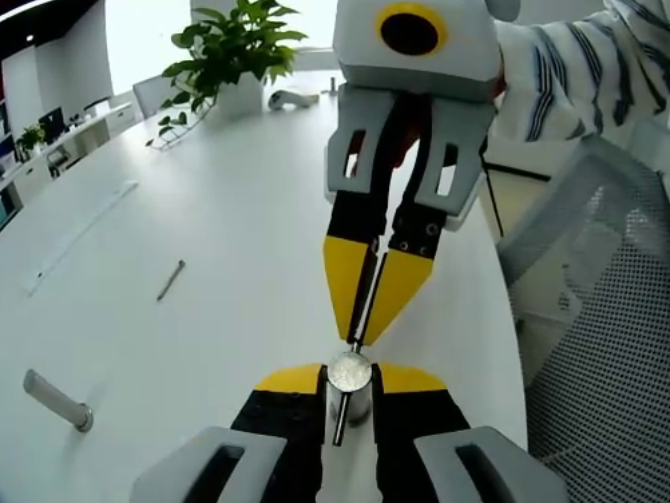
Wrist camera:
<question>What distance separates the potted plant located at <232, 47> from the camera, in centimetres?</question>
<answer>roughly 56.3 cm</answer>
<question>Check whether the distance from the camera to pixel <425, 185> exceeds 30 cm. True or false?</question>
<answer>false</answer>
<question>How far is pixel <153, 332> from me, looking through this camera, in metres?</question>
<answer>roughly 0.199 m</answer>
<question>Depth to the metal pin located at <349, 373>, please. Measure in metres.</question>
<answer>roughly 0.116 m</answer>
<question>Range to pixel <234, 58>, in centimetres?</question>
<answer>roughly 57.4 cm</answer>
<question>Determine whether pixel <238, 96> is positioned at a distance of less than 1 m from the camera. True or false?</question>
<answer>true</answer>
